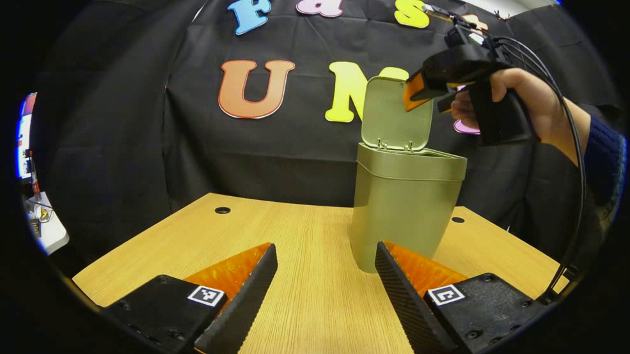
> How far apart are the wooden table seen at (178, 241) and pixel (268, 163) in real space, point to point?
17.2 inches.
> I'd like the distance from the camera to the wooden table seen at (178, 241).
14.8 inches.
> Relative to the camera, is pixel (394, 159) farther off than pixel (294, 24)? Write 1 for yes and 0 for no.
0
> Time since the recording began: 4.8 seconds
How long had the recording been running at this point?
The recording had been running for 4.8 seconds.
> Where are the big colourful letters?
The colourful letters are on the black cloth backdrop behind the table.
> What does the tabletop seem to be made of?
Light-coloured wood
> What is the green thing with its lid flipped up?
A trash bin
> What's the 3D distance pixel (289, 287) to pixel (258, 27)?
38.9 inches.
